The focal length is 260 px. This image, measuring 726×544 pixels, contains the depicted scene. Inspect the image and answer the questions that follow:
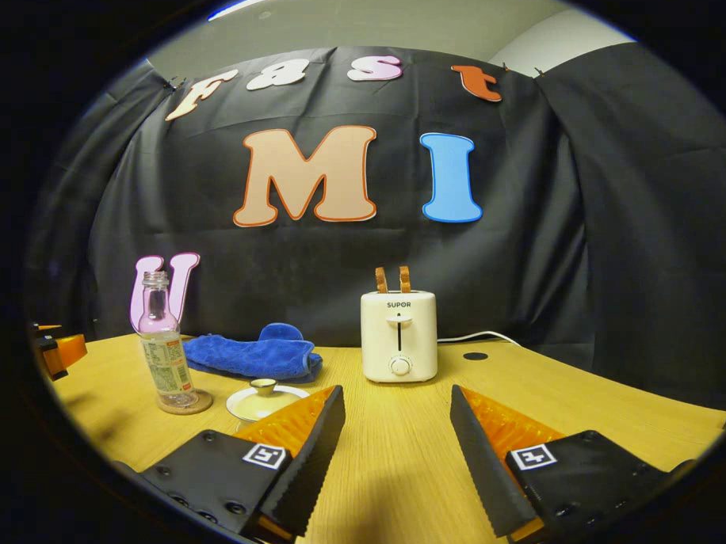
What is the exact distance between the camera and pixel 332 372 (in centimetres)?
45.7

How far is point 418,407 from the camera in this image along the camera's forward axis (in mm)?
292

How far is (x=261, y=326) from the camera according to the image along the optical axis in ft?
2.12

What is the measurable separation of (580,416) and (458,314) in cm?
45.5

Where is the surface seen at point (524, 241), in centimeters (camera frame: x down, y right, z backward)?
(-9.7, 42.9, -57.7)

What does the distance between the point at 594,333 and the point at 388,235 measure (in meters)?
0.66

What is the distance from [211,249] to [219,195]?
6.91 inches

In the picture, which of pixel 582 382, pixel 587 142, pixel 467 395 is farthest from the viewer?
pixel 587 142

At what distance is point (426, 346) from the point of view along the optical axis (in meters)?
0.38

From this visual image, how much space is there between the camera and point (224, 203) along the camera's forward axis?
628mm

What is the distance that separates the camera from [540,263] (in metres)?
0.56

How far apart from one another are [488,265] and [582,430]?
0.51 metres

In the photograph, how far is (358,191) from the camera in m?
0.63

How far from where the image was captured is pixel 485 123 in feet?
2.09

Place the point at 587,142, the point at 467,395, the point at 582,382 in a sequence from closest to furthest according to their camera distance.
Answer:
the point at 467,395 < the point at 582,382 < the point at 587,142

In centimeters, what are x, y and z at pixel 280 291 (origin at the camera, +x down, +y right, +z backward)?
(5.5, -21.8, -64.4)

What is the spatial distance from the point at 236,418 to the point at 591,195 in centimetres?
97.6

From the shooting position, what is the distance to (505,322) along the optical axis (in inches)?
23.33

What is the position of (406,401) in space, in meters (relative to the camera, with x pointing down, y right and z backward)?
(0.210, 0.056, -0.316)

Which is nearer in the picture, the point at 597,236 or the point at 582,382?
the point at 582,382

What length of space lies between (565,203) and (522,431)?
0.75 m

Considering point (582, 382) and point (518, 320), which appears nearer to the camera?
point (582, 382)

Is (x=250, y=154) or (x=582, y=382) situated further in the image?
(x=250, y=154)
